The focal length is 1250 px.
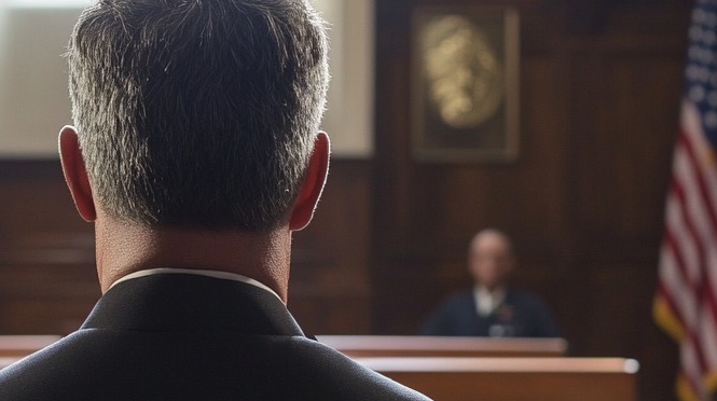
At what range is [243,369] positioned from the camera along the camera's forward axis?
93 centimetres

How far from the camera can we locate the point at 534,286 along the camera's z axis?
25.6 feet

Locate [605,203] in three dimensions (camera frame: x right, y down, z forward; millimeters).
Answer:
(1501, 21, 7948)

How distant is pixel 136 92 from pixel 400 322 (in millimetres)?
6747

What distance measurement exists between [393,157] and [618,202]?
1.42 m

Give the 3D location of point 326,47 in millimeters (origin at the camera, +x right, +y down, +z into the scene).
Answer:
(-27, -123, 1012)

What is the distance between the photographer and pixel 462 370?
2.97 m

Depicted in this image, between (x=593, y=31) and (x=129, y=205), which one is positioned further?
(x=593, y=31)

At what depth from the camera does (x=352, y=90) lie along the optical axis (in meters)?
7.31

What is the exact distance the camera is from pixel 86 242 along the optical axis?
715 centimetres

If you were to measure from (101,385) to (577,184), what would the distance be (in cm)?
716

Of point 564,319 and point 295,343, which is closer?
point 295,343

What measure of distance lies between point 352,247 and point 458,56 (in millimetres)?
1398

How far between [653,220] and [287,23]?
7266 mm

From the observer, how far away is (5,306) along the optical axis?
705cm

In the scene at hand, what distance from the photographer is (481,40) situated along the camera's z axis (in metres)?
7.80

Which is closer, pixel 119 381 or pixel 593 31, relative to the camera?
pixel 119 381

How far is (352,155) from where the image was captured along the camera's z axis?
7264 mm

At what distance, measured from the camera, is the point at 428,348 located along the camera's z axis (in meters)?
4.28

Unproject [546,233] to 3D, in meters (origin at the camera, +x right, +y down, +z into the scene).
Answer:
(1.13, 0.20, 7.86)

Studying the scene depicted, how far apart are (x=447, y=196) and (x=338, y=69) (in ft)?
3.55
